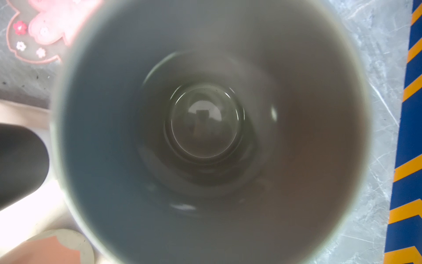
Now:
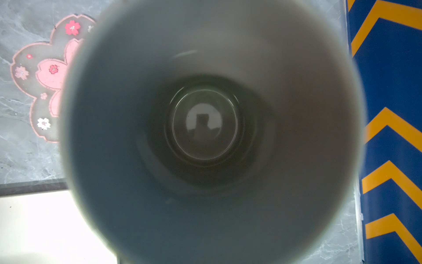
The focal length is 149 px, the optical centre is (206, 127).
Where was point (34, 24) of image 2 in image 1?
out of view
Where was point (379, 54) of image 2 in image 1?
out of view
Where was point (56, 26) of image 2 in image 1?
out of view
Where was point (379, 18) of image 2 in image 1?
out of view
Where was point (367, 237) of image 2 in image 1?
out of view
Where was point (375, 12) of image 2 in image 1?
out of view
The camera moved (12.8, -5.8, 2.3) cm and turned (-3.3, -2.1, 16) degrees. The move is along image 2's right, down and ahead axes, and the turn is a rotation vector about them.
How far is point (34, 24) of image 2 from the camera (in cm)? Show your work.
Match in image 1: out of view, so can't triangulate
Depth ≈ 18.6 cm
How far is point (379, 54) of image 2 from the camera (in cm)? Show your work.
Match in image 1: out of view, so can't triangulate
Depth ≈ 24.6 cm
